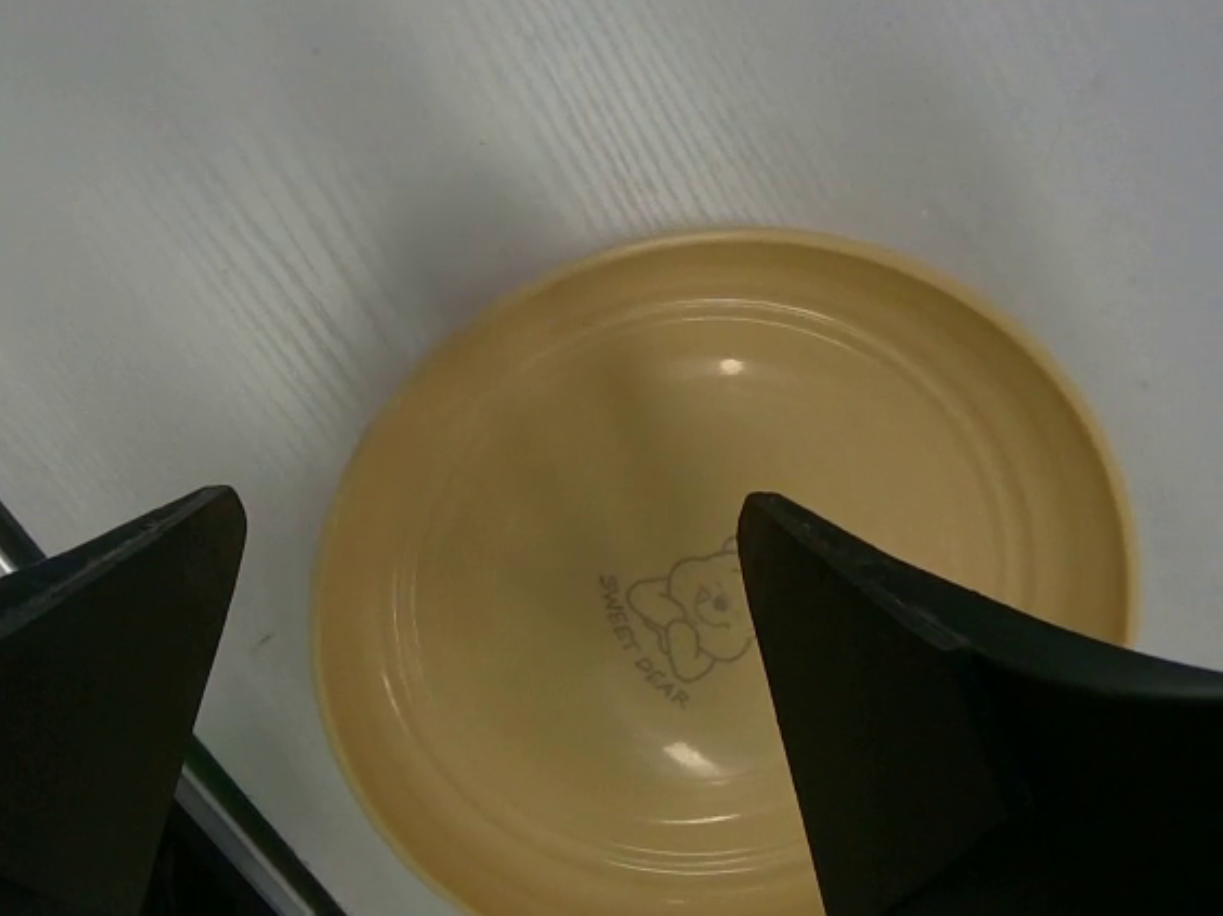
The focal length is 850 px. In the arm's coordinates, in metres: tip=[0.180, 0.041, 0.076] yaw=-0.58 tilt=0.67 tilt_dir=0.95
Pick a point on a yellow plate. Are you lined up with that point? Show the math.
Yellow plate: pixel (537, 665)
Spot straight below the gripper: (493, 427)
Offset right in the image: about 0.011 m
Offset up in the image: about -0.066 m
Image right, in the arm's axes = (cos(yaw), sin(yaw)) = (cos(-0.58), sin(-0.58)) = (0.836, -0.548)
Image up, in the arm's axes = (-sin(yaw), cos(yaw)) = (0.548, 0.836)
Move = offset right * image right + offset up * image up = 0.011 * (0.836, -0.548) + (-0.066) * (0.548, 0.836) = (-0.027, -0.061) m
Goal = tip + move = (0.180, 0.041) + (-0.027, -0.061) = (0.153, -0.020) m
Length of the move = sqrt((-0.027)^2 + (-0.061)^2) = 0.067 m
Lined up (within 0.02 m)? 0.067 >= 0.02, so no
